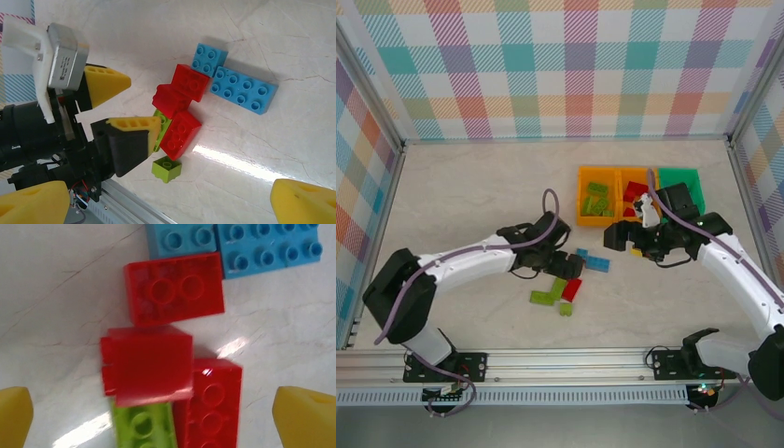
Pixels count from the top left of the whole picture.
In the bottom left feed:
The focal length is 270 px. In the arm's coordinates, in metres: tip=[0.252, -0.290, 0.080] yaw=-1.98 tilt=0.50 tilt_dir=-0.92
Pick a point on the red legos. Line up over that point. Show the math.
Red legos: pixel (173, 289)
Going straight down, the gripper lands at: (135, 375)
Offset right in the image ≈ 0.021 m
Offset up in the image ≈ 0.040 m
Image right, in the arm's axes = (cos(yaw), sin(yaw)) = (cos(-1.98), sin(-1.98)) = (-0.398, -0.917)
Image up, in the arm's axes = (-sin(yaw), cos(yaw)) = (0.917, -0.398)
Move = offset right × image right + offset up × image up = 0.021 × (-0.398, -0.917) + 0.040 × (0.917, -0.398) = (0.028, -0.035) m
Target = tip + move = (0.252, -0.290) + (0.028, -0.035) = (0.280, -0.325) m
Distance to move = √(0.028² + (-0.035)²) = 0.045 m
Lined up to begin with (within 0.02 m)? 0.045 ≥ 0.02, so no
